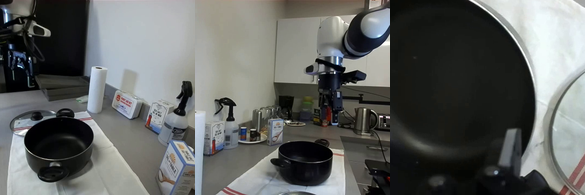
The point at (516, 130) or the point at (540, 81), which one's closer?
The point at (516, 130)
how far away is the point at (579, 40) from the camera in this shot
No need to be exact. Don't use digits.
Thirty-nine centimetres
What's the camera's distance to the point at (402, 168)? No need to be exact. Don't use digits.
Forty-three centimetres
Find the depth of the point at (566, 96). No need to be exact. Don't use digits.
Forty-two centimetres
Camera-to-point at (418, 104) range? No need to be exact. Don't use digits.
Forty-six centimetres
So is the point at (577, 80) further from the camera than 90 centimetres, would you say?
No
